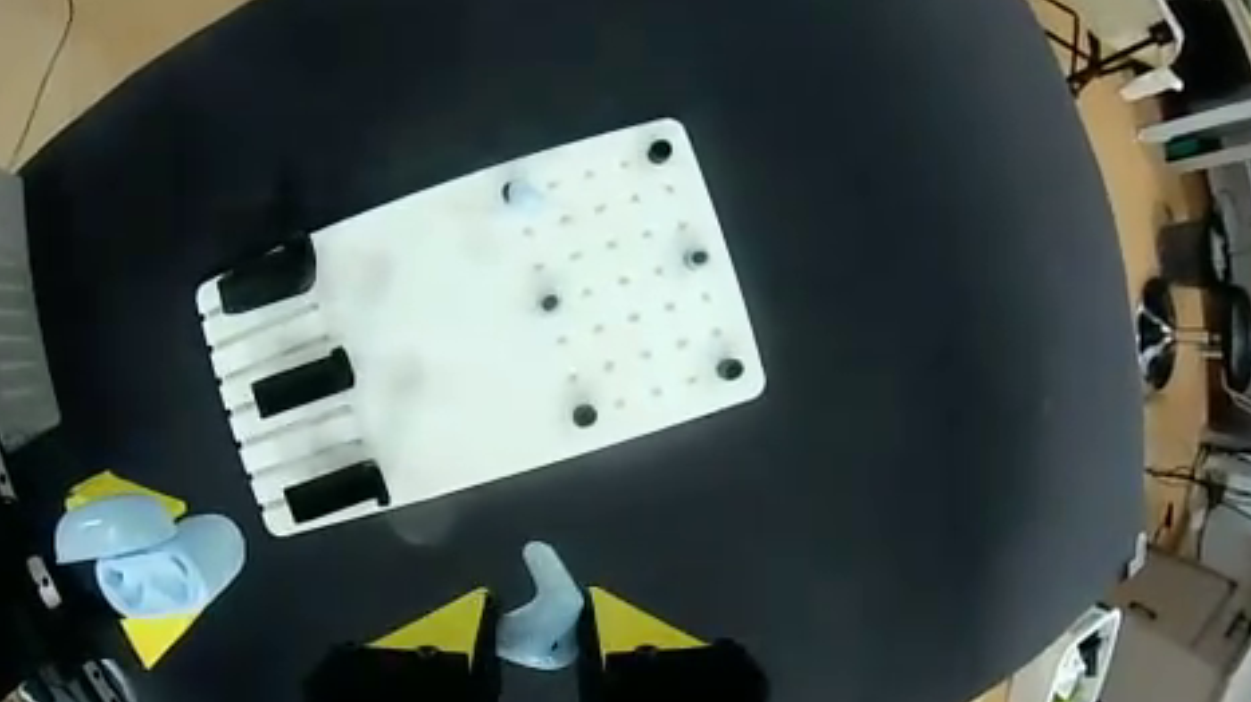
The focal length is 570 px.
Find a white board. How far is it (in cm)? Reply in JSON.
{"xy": [550, 288], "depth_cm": 28.7}
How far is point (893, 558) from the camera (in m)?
0.31
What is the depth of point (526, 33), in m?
0.28
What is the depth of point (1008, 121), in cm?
28.2
